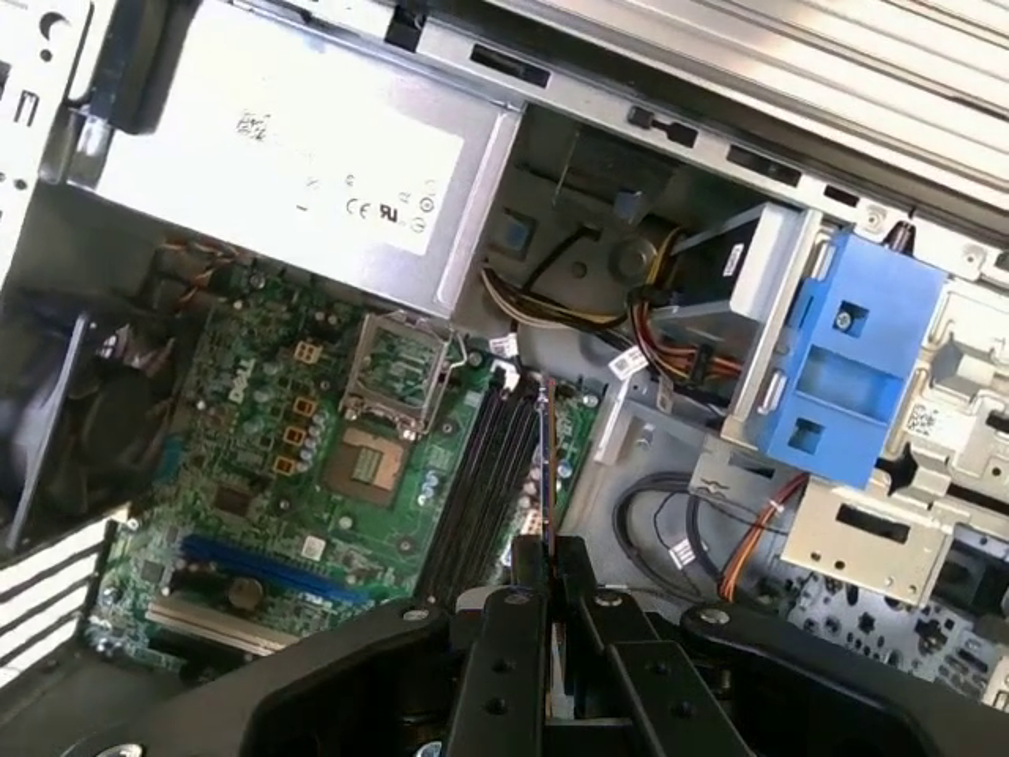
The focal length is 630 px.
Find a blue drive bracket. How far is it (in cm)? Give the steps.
Pixel: (860, 319)
Opposite edges: (802, 469), (887, 249)
Size in pixels = sqrt((887 - 802)**2 + (469 - 249)**2) = 236 px
True size ~ 8.2 cm
Depth = focal length * true size / size in pixels = 630 * 8.2 / 236 = 21.9 cm
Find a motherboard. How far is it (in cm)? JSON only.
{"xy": [327, 425], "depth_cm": 36.3}
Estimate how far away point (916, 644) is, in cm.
27.8
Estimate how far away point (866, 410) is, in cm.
22.3
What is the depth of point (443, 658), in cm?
10.6
